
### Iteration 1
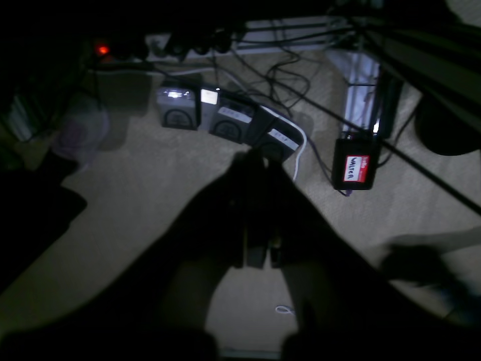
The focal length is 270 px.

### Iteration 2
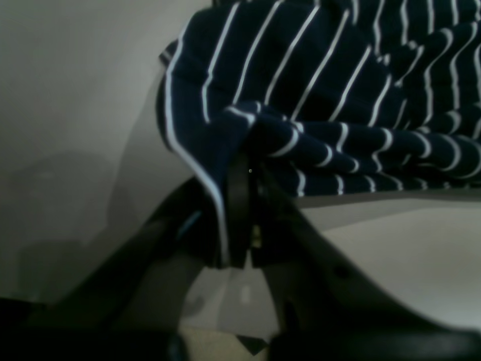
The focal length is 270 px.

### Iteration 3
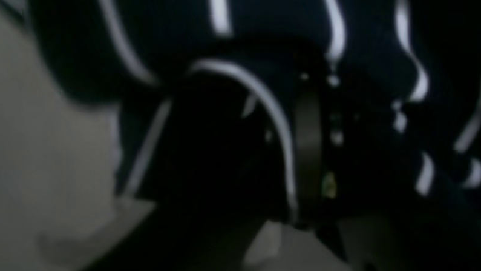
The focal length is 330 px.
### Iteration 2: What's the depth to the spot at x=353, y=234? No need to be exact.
Approx. 230 mm.

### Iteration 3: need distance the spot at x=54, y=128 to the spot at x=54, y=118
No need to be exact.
Approx. 3 mm.

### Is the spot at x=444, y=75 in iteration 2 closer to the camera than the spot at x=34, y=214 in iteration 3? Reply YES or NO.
NO.

